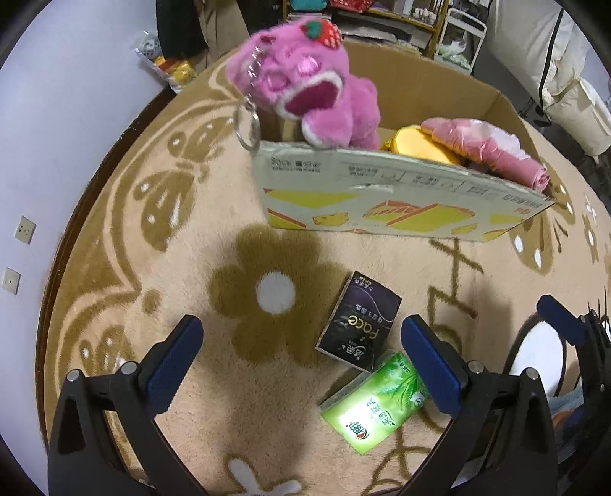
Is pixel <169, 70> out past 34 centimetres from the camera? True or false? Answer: True
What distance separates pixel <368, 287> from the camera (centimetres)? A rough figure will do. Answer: 17 centimetres
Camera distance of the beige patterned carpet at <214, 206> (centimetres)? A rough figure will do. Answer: 21 centimetres
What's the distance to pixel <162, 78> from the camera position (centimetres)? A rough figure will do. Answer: 75 centimetres
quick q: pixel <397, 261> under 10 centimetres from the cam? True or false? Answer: False
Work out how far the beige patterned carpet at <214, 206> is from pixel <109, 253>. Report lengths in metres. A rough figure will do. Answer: 0.15 metres
